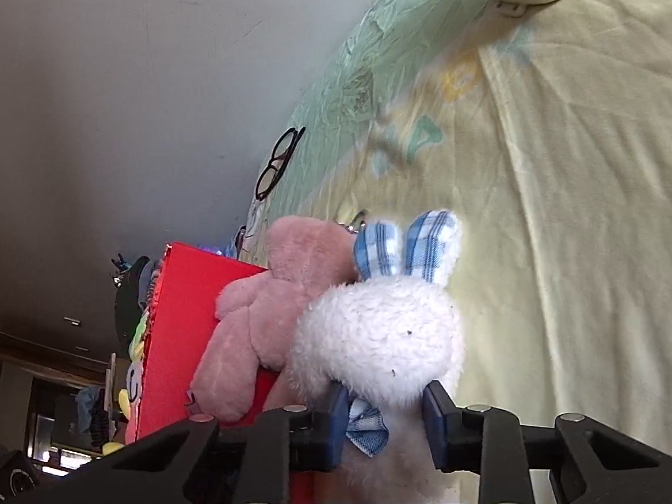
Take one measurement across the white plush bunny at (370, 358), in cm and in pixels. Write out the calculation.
Physical size ≈ 6.1 cm
Edges: (289, 360), (463, 357)
Size in pixels = √((463 − 289)² + (360 − 357)²) = 174 px
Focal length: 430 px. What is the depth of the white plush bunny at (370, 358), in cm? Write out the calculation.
Depth = focal length × physical size ÷ size in pixels = 430 × 6.1 ÷ 174 = 15.1 cm
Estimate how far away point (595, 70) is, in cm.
16.0
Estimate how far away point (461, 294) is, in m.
0.20
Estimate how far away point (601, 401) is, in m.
0.13
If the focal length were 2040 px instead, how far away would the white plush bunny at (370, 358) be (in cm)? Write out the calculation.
Depth = focal length × physical size ÷ size in pixels = 2040 × 6.1 ÷ 174 = 71.5 cm
